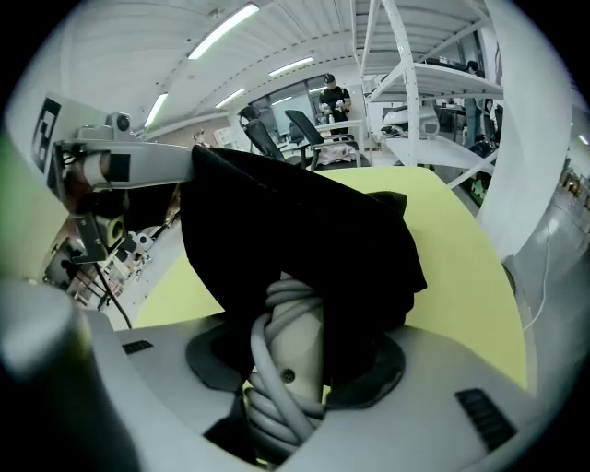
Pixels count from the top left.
In camera coordinates, the spot at (409, 179) has a depth of 0.275 m.
In camera coordinates, the spot at (309, 156) has a depth of 1.503 m.
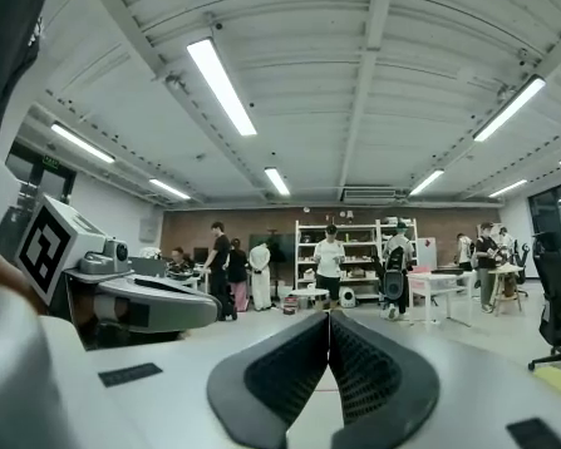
In camera coordinates, the spot at (254, 285) has a depth of 4.046 m.
In camera coordinates, the spot at (341, 290) has a depth of 3.866 m.
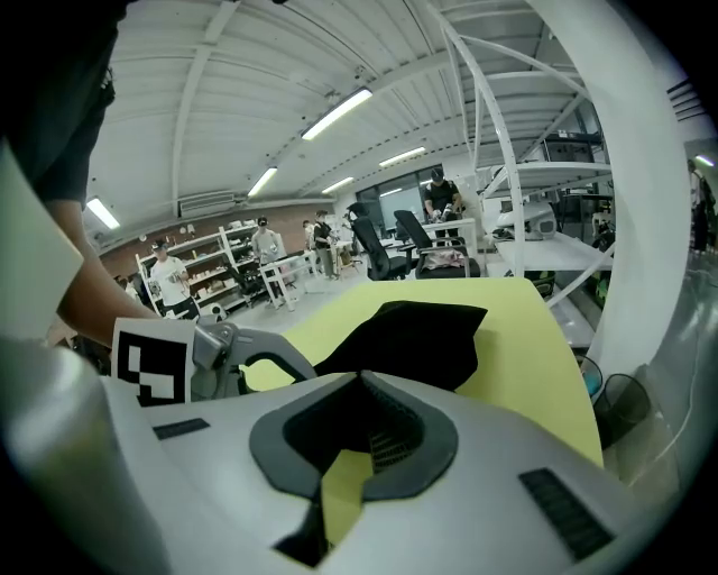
In camera coordinates, the spot at (327, 130) has a depth of 2.455 m.
In camera coordinates, the spot at (346, 263) has a depth of 3.887 m.
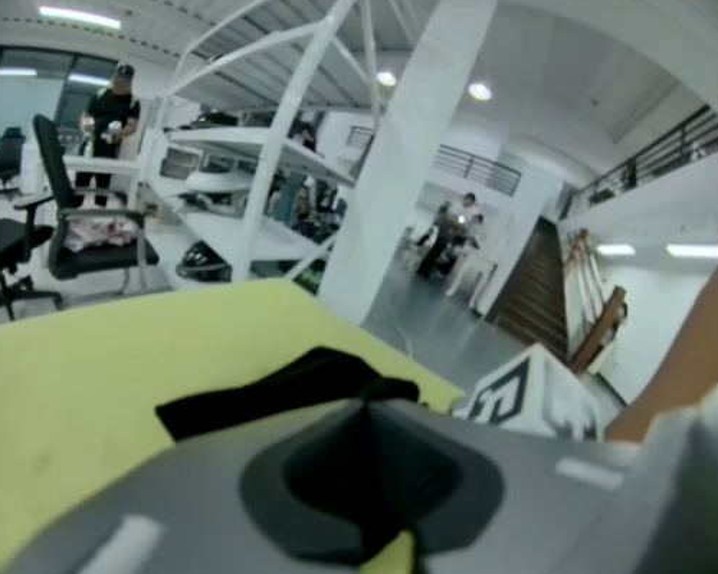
In camera coordinates, the black fabric at (276, 387) has a depth of 0.210 m.
In camera coordinates, the spot at (314, 101) has a depth of 1.097 m.
